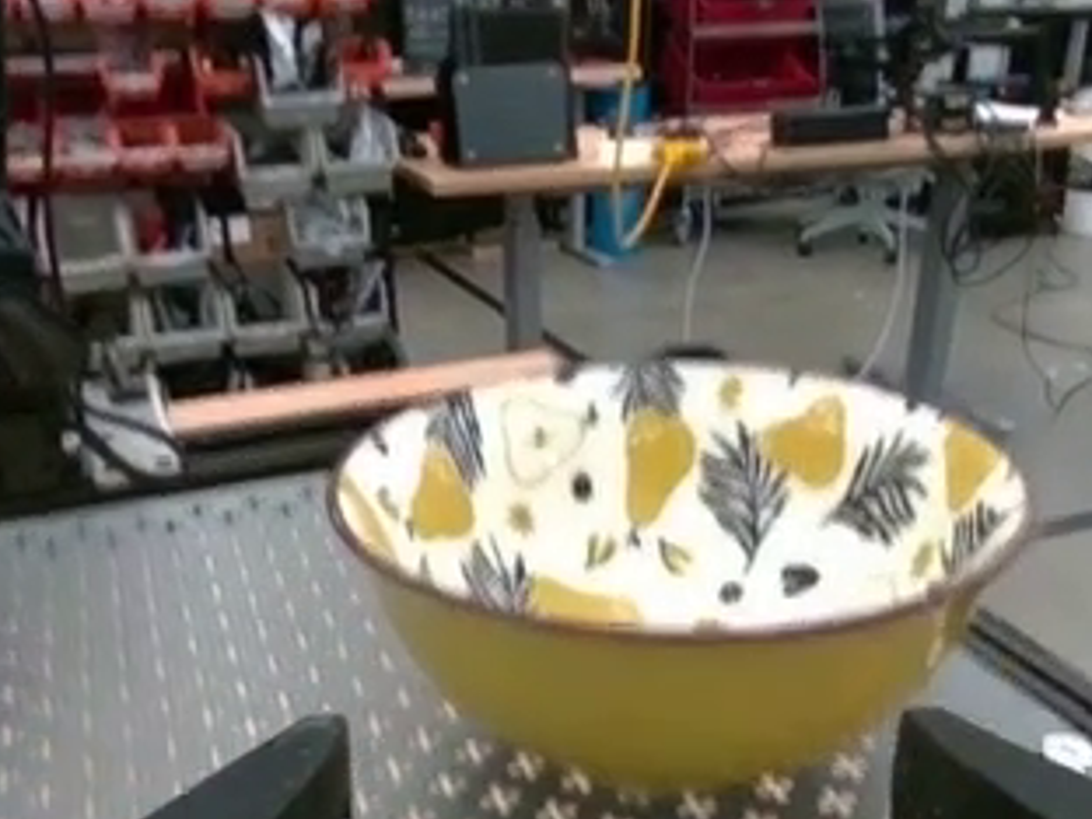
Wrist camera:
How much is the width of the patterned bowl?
About 3.7 inches
